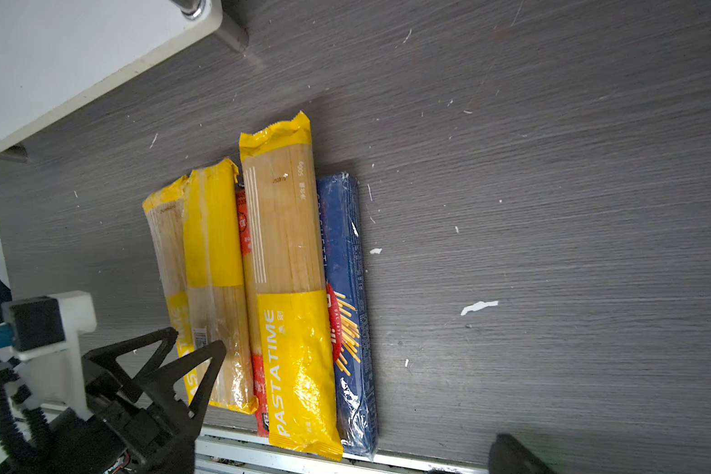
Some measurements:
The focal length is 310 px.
<question>Is the dark blue Barilla pack at (338,188) currently to the left of your hand?
[1] No
[2] Yes</question>
<answer>2</answer>
<question>On which side of the gripper does the yellow pasta package at (275,150) appear in the picture, right or left?
[1] right
[2] left</question>
<answer>2</answer>
<question>Does a forward move of 120 millimeters take the gripper's fingertips past the dark blue Barilla pack at (338,188)?
[1] Yes
[2] No</question>
<answer>2</answer>
